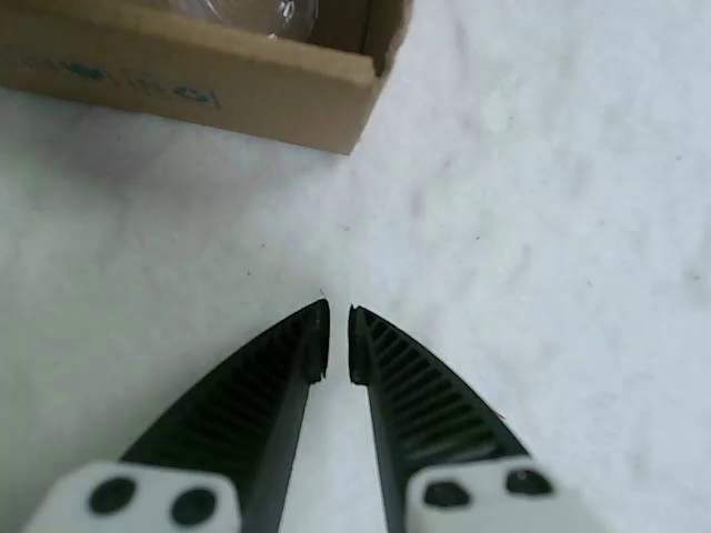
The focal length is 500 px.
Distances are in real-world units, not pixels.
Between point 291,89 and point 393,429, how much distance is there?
2.97 inches

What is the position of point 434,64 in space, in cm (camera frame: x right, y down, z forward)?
(2.3, -6.8, 16.8)

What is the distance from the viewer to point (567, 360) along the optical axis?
164 mm

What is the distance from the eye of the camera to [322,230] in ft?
0.521

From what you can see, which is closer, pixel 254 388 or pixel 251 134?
pixel 254 388

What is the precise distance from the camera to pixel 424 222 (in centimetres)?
16.3

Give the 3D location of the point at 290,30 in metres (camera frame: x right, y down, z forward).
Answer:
(-0.022, -0.071, 0.152)

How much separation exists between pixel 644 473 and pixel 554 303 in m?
0.063

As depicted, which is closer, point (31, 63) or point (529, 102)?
point (31, 63)

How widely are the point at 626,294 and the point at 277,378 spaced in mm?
122

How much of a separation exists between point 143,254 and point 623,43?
0.176 meters

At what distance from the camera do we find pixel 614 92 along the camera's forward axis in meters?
0.175

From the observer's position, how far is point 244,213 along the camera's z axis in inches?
6.16

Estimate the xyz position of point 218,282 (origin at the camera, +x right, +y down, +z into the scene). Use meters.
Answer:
(-0.045, 0.005, 0.154)

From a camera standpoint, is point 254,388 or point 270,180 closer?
point 254,388

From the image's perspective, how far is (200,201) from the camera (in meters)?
0.155

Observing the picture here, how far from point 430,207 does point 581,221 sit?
5.2 centimetres

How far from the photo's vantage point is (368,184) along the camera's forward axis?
0.161 metres

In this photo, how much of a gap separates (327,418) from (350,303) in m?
0.036

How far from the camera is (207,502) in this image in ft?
0.245

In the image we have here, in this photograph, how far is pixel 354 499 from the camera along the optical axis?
6.08 inches
